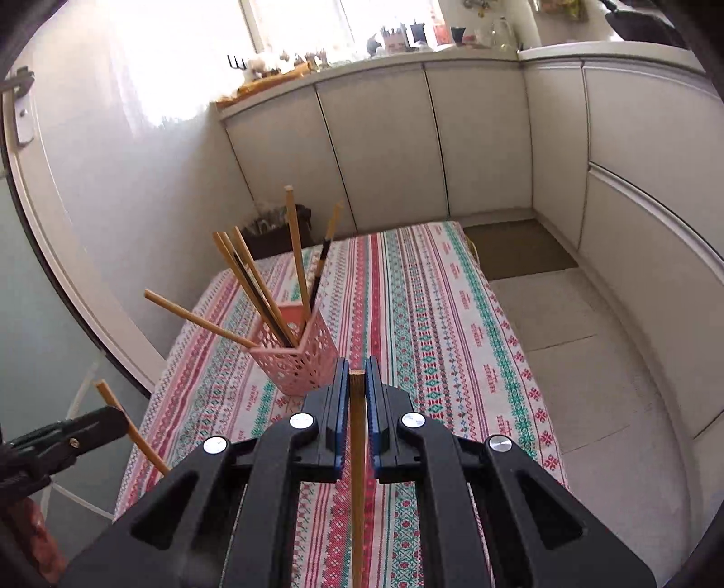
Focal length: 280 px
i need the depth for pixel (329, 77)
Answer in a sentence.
From the viewpoint of this photo, pixel (329, 77) is 0.752 m away.
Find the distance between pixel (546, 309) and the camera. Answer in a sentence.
Pixel (546, 309) sits 0.704 m from the camera.
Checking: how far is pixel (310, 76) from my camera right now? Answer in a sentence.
In camera coordinates, pixel (310, 76) has a depth of 0.748 m.
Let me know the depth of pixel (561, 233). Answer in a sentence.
From where the picture was taken, pixel (561, 233) is about 0.836 m away.
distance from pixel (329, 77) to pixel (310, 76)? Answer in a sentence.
Pixel (329, 77) and pixel (310, 76) are 0.071 m apart.
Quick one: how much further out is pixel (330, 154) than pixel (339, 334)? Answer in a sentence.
Along the optical axis, pixel (330, 154) is offset behind pixel (339, 334) by 0.551 m.
